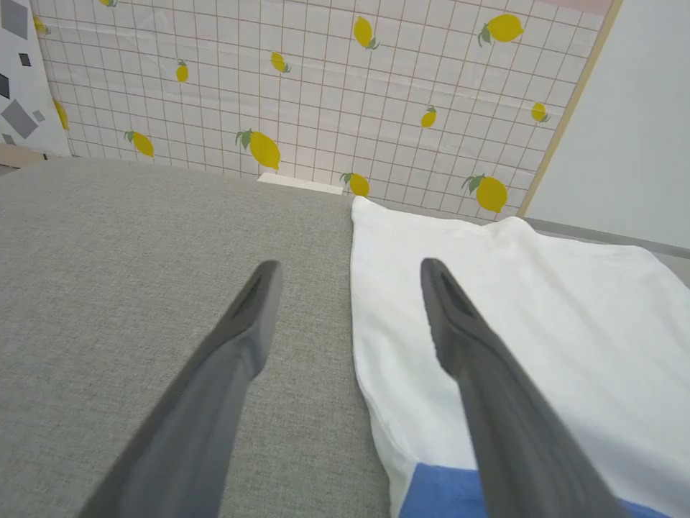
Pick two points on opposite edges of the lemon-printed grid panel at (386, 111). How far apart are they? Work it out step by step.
Physical size ≈ 125.7 cm
Edges: (65, 111), (565, 111)
Size in pixels = 565 - 65 = 500 px
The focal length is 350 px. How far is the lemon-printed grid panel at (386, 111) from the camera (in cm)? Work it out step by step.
Distance from the camera = focal length * physical size / size in pixels = 350 * 125.7 / 500 = 88.0 cm
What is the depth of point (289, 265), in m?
0.280
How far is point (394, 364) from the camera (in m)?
0.208
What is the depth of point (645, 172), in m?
0.969
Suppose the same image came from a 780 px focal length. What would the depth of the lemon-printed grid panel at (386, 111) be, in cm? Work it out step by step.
Distance from the camera = focal length * physical size / size in pixels = 780 * 125.7 / 500 = 196.1 cm
